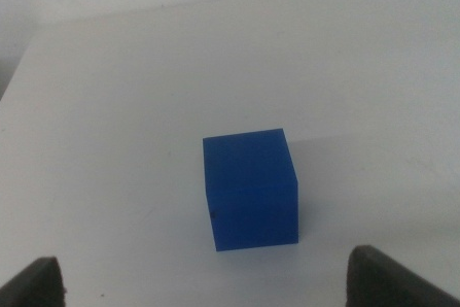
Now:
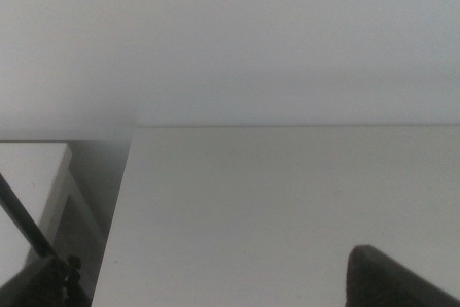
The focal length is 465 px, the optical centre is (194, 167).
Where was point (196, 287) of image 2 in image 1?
[100, 121]
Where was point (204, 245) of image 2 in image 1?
[112, 88]
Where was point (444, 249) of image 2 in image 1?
[402, 46]
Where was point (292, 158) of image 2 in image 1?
[217, 15]
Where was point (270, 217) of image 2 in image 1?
[193, 56]
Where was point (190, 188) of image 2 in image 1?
[97, 52]
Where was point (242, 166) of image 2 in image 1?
[159, 29]
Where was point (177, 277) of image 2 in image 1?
[76, 117]
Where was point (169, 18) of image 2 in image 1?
out of view
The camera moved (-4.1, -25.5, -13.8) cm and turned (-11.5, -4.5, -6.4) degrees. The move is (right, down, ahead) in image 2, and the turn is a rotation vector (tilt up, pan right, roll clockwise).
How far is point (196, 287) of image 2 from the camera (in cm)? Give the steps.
Match in image 1: (100, 121)
Lens distortion: small
Corrected for the turn = (100, 121) rotated by (11.5, 4.5, 6.4) degrees = (146, 16)
Disparity in y = 16 − 287 = -271 px
Pixels from centre = 16 − 167 = -151 px
Depth = (focal length × move down − pixels from centre × move ahead) / disparity = (465 × (-25.5) − (-151) × (-13.8)) / (-271) = (-11857.5 − 2083.8) / (-271) = -13941.3 / (-271) = 51.4 cm
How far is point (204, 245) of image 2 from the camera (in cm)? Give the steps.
Match in image 1: (112, 88)
Lens distortion: small
Corrected for the turn = (112, 88) rotated by (11.5, 4.5, 6.4) degrees = (161, -19)
Disparity in y = -19 − 245 = -264 px
Pixels from centre = -19 − 167 = -186 px
Depth = (focal length × move down − pixels from centre × move ahead) / disparity = (465 × (-25.5) − (-186) × (-13.8)) / (-264) = (-11857.5 − 2566.8) / (-264) = -14424.3 / (-264) = 54.6 cm
